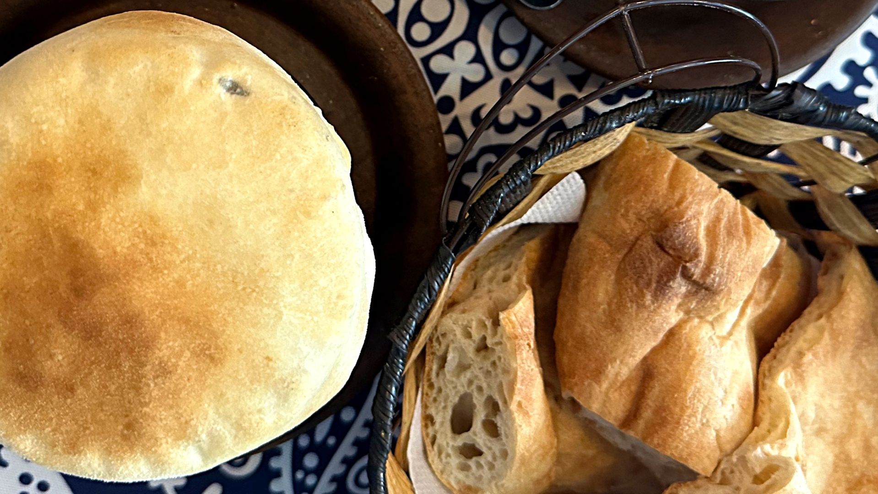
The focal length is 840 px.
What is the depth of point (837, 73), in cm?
38.4
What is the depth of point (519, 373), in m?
0.300
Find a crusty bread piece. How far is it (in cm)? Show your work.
Position in the image: (668, 308)
Endpoints: (658, 145), (681, 471)
Span in the image = √((681 - 658)² + (471 - 145)²) = 327 px
Physical span ≈ 12.0 cm
Depth = focal length × physical span / span in the image = 840 × 12.0 / 327 = 30.8 cm
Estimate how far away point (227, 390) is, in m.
0.262
